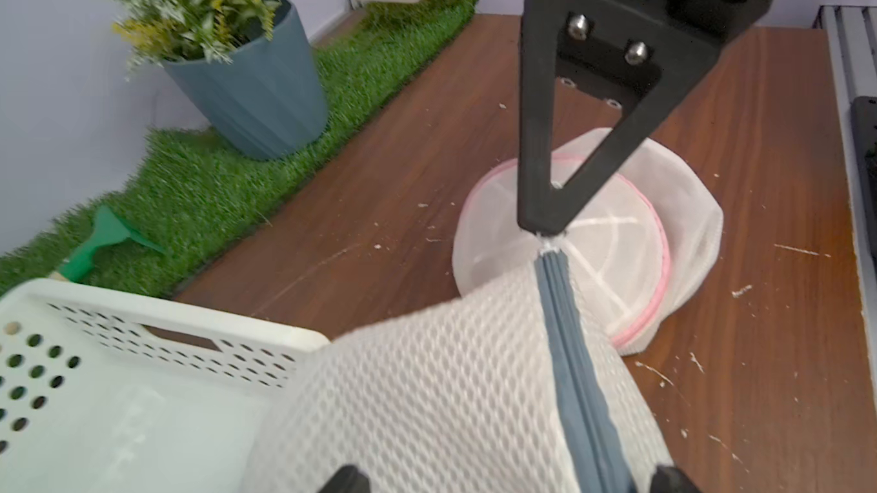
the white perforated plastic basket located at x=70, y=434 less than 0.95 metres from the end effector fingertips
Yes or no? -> yes
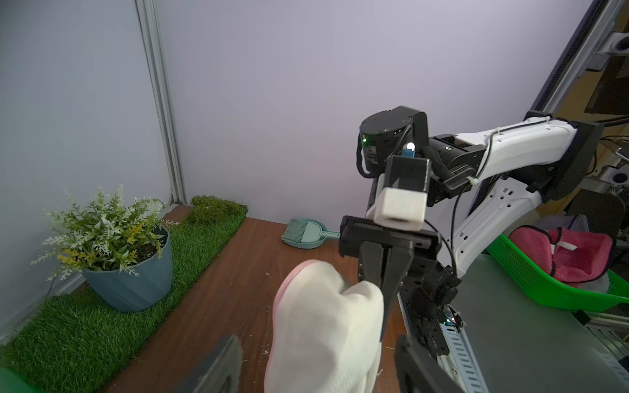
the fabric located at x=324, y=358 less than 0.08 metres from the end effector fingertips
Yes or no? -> yes
